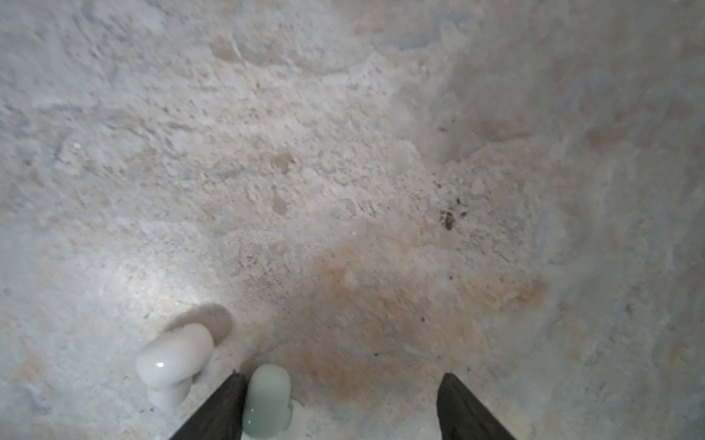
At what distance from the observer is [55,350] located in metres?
0.082

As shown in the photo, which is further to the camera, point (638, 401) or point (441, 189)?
point (638, 401)

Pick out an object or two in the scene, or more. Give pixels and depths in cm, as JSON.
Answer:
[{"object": "white earbud", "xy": [173, 362], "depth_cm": 7.6}, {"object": "loose mint earbud", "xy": [267, 401], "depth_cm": 8.4}]

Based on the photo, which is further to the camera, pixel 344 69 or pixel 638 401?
pixel 638 401

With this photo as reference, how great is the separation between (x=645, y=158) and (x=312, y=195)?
13.0 centimetres

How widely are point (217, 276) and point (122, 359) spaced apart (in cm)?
4.1

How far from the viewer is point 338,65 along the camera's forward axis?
0.292 feet

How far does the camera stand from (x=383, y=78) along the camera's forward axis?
92 mm

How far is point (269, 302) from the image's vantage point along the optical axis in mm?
92

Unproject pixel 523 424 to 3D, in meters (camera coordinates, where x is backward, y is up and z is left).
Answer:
(-0.116, -0.081, -0.072)

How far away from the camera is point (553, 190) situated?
0.351 ft

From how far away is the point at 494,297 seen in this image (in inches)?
4.22

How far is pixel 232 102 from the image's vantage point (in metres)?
0.084

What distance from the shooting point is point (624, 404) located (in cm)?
12.4

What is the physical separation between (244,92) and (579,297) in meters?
0.145

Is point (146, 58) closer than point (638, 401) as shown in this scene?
Yes

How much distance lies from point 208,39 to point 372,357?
0.113 m

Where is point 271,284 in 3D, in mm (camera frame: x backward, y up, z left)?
(-92, -21, 28)
